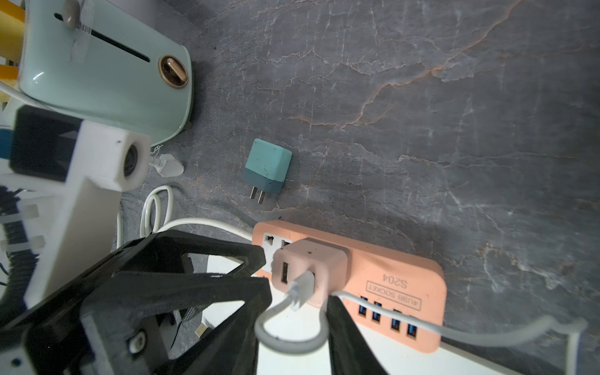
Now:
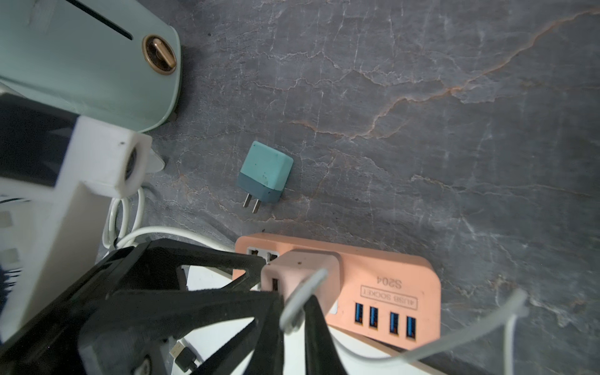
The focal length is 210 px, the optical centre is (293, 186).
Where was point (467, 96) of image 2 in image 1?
[447, 75]
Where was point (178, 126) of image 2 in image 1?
[193, 133]
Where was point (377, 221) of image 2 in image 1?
[369, 202]
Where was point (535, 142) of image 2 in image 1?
[515, 111]
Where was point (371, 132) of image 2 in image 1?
[360, 119]
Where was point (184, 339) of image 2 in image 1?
[205, 320]
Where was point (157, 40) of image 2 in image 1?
[170, 60]
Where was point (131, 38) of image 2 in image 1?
[149, 61]
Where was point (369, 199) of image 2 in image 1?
[361, 182]
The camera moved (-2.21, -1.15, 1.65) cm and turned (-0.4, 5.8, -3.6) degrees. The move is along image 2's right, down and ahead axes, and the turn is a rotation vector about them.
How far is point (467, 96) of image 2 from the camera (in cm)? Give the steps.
Match in image 1: (447, 75)
Lens distortion: small, but non-square pixels can throw off triangulation
Depth ≈ 15.3 cm
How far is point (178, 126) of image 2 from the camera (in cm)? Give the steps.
Match in image 1: (193, 133)
Lens distortion: small
With the camera's turn undone = (193, 133) rotated by (0.4, -5.8, 3.6) degrees = (169, 121)
Shift in x = 169 - 178 = -9 px, too small to triangulate
Depth ≈ 29.3 cm
